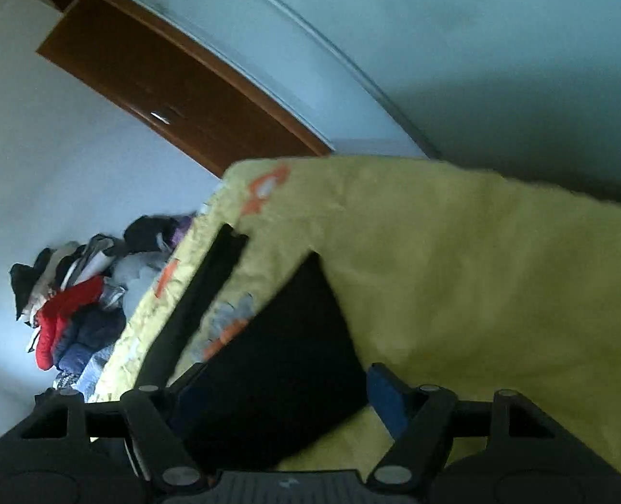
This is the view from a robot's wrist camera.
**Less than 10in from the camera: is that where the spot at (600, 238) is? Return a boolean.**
true

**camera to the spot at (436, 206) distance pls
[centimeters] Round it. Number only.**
20

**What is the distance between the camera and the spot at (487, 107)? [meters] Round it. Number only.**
0.53

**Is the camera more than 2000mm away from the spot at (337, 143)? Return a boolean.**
false

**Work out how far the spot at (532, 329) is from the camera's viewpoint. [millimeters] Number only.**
120

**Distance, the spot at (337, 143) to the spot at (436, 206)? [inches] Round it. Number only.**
48

